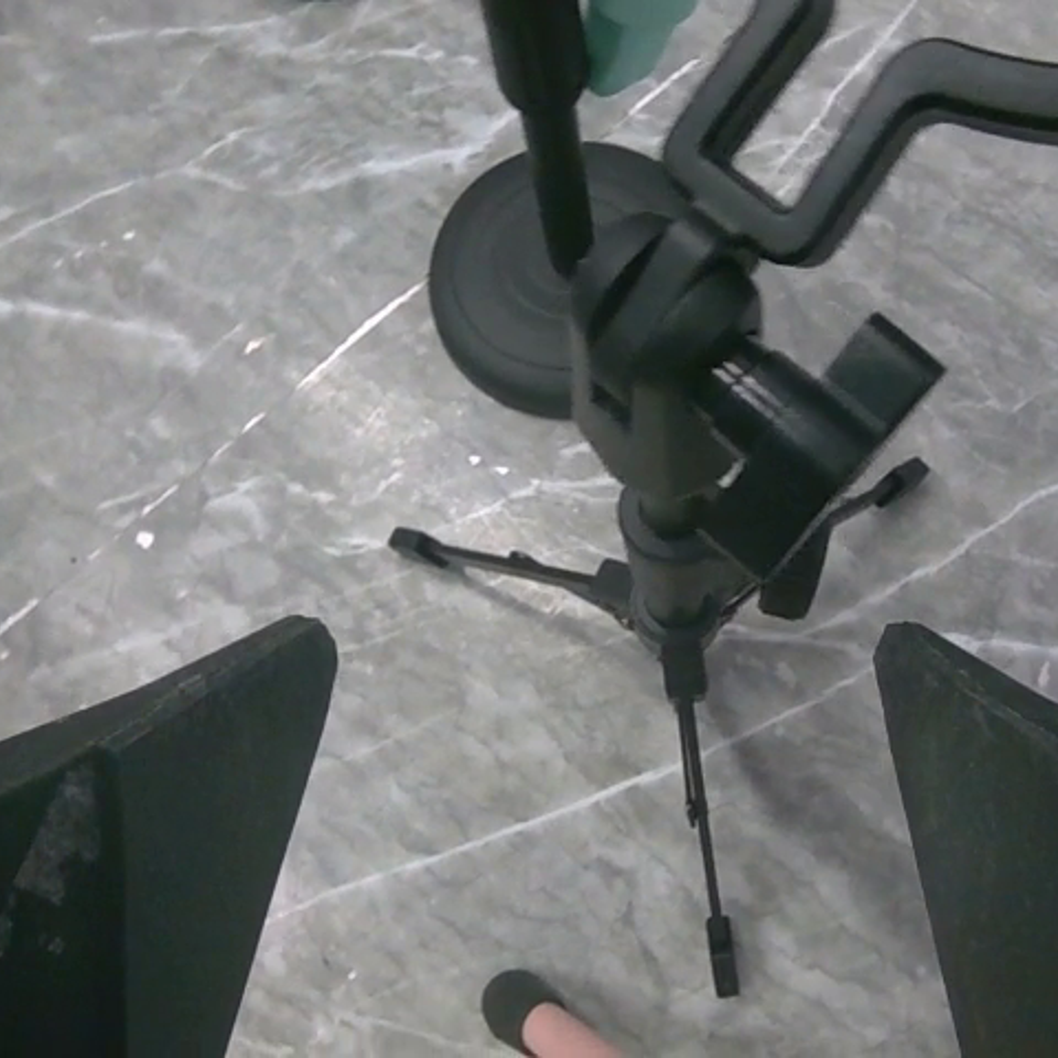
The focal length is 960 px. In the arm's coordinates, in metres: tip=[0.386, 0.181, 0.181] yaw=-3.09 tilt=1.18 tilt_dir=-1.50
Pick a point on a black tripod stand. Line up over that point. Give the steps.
Black tripod stand: pixel (737, 441)
Going straight down, the gripper lands at: (646, 742)
Offset right in the picture ≈ 0.020 m
Offset up in the picture ≈ 0.010 m
Picture right, in the arm's axes = (cos(yaw), sin(yaw)) = (cos(-3.09), sin(-3.09)) = (-0.999, -0.052)
Picture up, in the arm's axes = (-sin(yaw), cos(yaw)) = (0.052, -0.999)
Move = offset right × picture right + offset up × picture up = 0.020 × (-0.999, -0.052) + 0.010 × (0.052, -0.999) = (-0.019, -0.011) m
Goal = tip + move = (0.386, 0.181) + (-0.019, -0.011) = (0.367, 0.170) m
Distance to move = √((-0.019)² + (-0.011)²) = 0.022 m
Lined up to begin with (within 0.02 m)? 0.022 ≥ 0.02, so no
